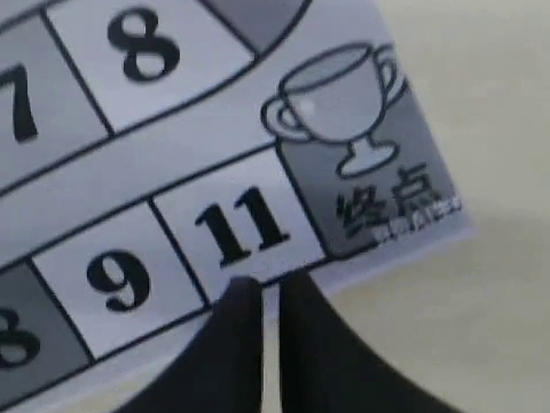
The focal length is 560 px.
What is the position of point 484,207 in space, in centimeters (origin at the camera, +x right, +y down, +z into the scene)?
(7.1, 0.0, 19.7)

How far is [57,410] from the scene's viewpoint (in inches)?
8.06

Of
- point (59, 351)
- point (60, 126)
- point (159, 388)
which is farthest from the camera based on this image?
point (59, 351)

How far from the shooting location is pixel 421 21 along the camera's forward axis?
0.587ft

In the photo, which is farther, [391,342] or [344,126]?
[391,342]

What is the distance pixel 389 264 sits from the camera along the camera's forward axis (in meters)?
0.199

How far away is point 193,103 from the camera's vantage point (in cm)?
17.8

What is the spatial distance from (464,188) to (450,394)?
0.078 m

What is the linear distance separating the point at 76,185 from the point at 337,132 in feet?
0.286

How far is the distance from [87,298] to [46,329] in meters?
0.019

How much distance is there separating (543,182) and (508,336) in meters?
0.057

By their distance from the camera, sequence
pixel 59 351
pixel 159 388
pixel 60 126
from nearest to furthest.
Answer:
pixel 159 388 < pixel 60 126 < pixel 59 351

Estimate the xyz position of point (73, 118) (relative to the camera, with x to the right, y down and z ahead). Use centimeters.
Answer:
(-6.4, -2.8, 17.6)

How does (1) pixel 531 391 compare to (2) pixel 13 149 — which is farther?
(1) pixel 531 391

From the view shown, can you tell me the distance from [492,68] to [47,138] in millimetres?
144

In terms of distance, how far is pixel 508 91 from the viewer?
0.187 m

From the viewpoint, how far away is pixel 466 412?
218 mm

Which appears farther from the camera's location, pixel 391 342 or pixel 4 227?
pixel 391 342

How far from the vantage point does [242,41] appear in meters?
0.175

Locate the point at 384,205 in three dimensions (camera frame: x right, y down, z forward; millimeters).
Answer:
(37, 0, 193)

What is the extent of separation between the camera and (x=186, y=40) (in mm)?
173

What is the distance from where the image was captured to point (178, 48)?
17.4cm

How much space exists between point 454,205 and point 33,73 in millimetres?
143
